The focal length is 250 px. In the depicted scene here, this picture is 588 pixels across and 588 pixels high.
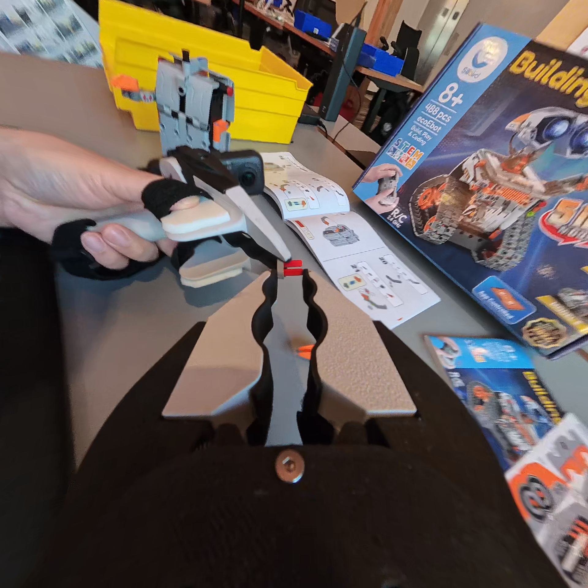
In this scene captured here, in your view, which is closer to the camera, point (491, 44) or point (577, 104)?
point (577, 104)

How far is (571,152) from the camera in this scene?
242mm

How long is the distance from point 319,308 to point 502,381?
0.259m

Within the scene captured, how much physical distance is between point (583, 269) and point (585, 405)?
0.483 feet

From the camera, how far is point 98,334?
177 millimetres

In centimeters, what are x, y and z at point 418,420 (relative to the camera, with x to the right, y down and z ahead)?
(3.1, 3.2, 6.2)

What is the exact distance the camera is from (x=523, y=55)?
10.39 inches

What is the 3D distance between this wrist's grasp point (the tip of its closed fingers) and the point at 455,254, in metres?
0.254

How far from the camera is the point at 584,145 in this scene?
237 mm

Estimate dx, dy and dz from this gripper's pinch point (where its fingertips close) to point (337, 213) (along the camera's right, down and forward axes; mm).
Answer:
(66, -108, 216)

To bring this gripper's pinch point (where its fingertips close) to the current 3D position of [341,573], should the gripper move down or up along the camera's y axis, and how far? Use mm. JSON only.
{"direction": "down", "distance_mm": 56}

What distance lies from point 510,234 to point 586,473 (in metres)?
0.227

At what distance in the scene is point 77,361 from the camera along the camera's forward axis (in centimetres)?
16.3

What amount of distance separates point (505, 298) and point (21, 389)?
408 mm

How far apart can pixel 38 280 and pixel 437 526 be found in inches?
9.69

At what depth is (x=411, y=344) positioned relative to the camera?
0.830 ft

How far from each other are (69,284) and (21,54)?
0.534 meters

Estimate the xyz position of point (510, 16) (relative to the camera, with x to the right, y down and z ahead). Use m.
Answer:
(4.244, -5.447, 4.846)

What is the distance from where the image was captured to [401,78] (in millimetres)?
2080

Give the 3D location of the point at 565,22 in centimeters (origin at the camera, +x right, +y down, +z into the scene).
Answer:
(32.8, -32.7, 29.7)

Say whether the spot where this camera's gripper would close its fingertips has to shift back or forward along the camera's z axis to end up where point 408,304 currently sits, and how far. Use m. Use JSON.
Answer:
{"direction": "forward", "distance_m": 0.134}

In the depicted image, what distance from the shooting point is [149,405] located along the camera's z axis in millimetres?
66

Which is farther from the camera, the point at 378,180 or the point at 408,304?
the point at 378,180

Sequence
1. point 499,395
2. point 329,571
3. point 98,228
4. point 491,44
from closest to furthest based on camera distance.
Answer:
point 329,571 → point 98,228 → point 499,395 → point 491,44

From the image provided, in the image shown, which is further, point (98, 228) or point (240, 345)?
point (98, 228)

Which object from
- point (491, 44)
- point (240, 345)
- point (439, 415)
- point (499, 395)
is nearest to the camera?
point (439, 415)

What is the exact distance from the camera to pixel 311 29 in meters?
2.171
